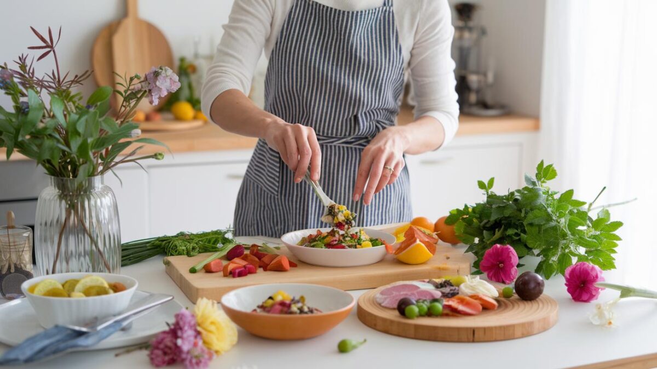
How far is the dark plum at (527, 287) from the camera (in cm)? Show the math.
Edges: (513, 286), (544, 286)
True span ≈ 4.8 cm
Apparent span = 544 - 513 = 31 px
Focal length ≈ 740 px
Depth = focal length * true span / apparent span = 740 * 4.8 / 31 = 114.6 cm
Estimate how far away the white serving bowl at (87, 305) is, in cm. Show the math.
Edges: (23, 293), (138, 285)
True span ≈ 15.4 cm
Apparent span = sqrt((138 - 23)^2 + (293 - 285)^2) = 115 px
Depth = focal length * true span / apparent span = 740 * 15.4 / 115 = 99.1 cm
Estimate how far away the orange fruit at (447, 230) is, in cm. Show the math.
Edges: (440, 217), (455, 245)
True span ≈ 6.5 cm
Apparent span = sqrt((455 - 440)^2 + (245 - 217)^2) = 32 px
Depth = focal length * true span / apparent span = 740 * 6.5 / 32 = 150.3 cm
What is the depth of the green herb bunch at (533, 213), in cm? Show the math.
Edges: (445, 223), (622, 223)
True span ≈ 31.8 cm
Apparent span = 622 - 445 = 177 px
Depth = focal length * true span / apparent span = 740 * 31.8 / 177 = 132.9 cm
